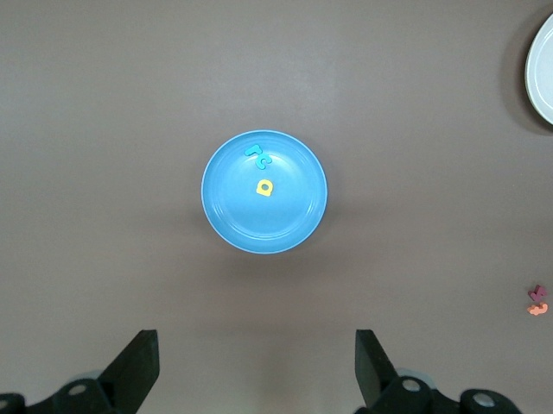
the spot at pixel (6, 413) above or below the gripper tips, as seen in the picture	below
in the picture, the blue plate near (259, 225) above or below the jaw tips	above
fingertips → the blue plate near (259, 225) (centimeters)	39
